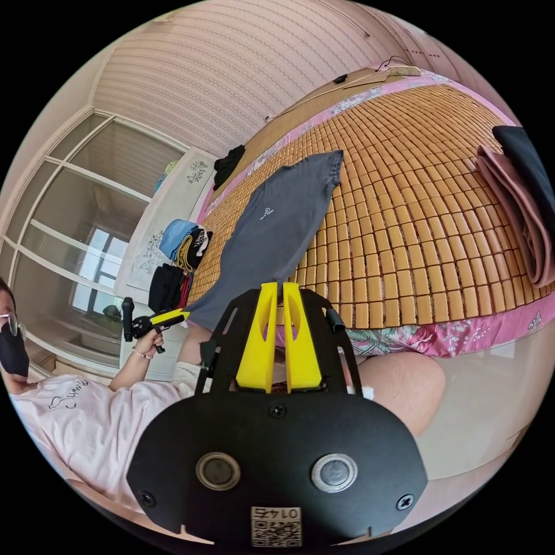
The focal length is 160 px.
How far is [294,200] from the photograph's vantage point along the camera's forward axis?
1.214 feet

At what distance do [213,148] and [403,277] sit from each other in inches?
80.46

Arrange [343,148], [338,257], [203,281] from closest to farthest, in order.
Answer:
1. [338,257]
2. [343,148]
3. [203,281]

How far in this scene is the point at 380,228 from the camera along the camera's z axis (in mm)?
213

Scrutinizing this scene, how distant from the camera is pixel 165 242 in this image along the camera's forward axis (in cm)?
77.7

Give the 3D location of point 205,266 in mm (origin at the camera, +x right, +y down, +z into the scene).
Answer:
(-341, -78, 703)

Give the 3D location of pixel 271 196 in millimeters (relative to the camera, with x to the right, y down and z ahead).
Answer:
(-24, -263, 451)

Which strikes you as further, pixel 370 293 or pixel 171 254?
pixel 171 254

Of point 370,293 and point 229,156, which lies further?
point 229,156

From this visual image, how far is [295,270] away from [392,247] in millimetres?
174

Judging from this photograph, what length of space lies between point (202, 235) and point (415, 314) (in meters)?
0.86

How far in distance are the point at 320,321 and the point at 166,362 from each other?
153.9 cm

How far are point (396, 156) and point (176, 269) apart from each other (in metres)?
0.96

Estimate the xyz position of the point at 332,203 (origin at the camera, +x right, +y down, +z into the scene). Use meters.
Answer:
(0.106, -0.160, 0.292)

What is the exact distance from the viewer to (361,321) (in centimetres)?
20.1

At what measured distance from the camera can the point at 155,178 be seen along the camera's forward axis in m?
1.19

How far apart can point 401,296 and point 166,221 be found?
4.963 ft

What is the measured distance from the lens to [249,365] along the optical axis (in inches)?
2.51

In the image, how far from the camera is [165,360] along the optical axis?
108.0 cm

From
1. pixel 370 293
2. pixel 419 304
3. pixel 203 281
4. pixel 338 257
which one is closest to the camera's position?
pixel 419 304

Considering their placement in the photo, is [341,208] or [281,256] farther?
[281,256]

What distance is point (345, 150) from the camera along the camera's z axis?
0.31 meters

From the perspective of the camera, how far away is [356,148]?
28.6 centimetres
